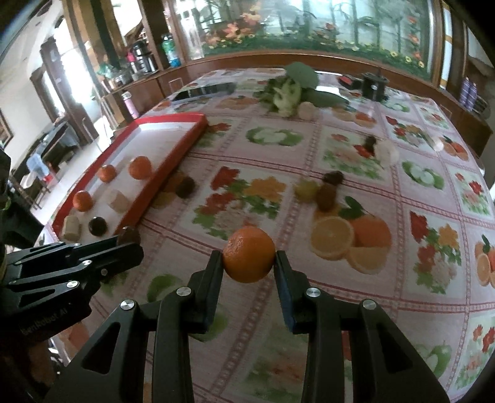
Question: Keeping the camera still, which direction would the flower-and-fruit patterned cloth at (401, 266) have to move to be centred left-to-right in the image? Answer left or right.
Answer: left

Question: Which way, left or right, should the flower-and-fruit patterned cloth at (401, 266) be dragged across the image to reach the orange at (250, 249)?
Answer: left

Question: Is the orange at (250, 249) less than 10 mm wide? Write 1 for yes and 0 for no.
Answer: 0

